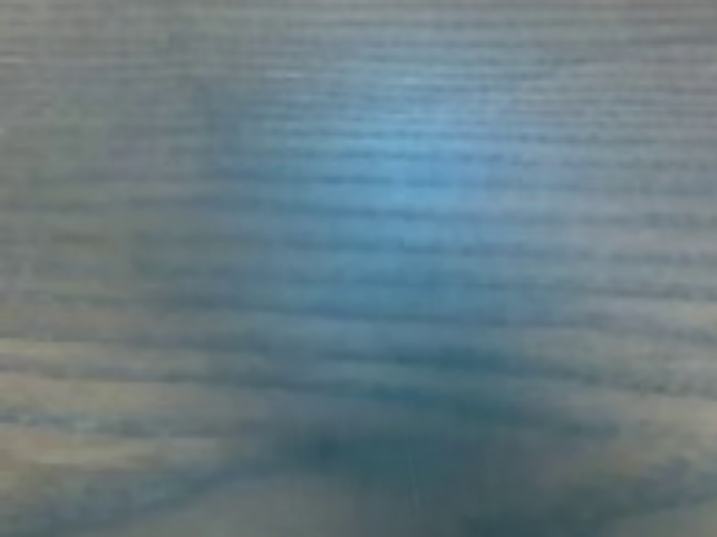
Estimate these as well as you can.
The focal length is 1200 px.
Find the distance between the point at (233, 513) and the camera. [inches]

7.9

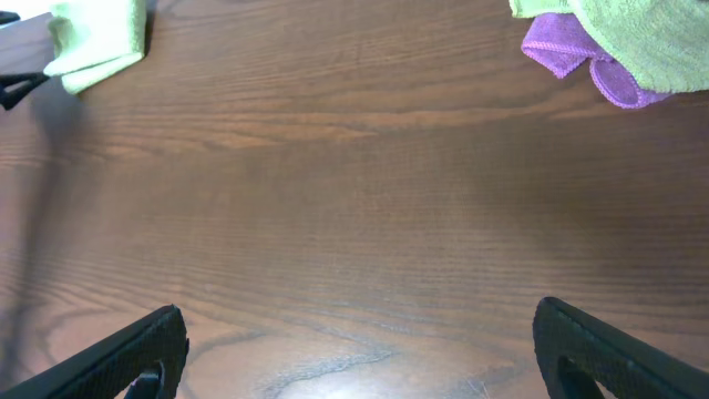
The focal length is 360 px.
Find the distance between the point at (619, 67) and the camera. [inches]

10.1

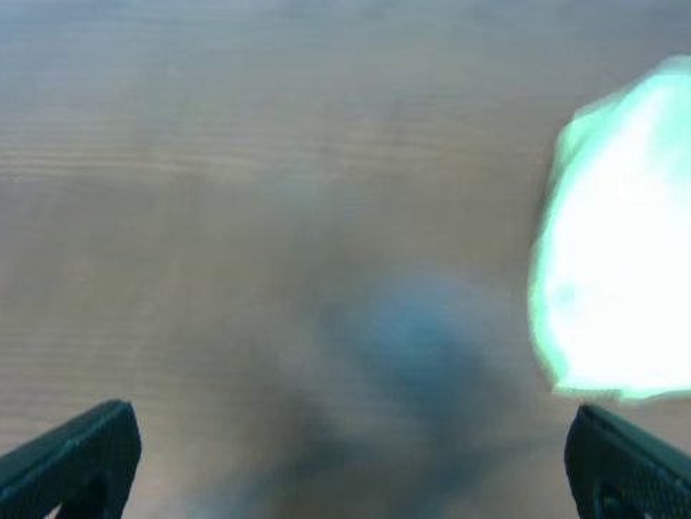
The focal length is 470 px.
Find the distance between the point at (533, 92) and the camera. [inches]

15.6

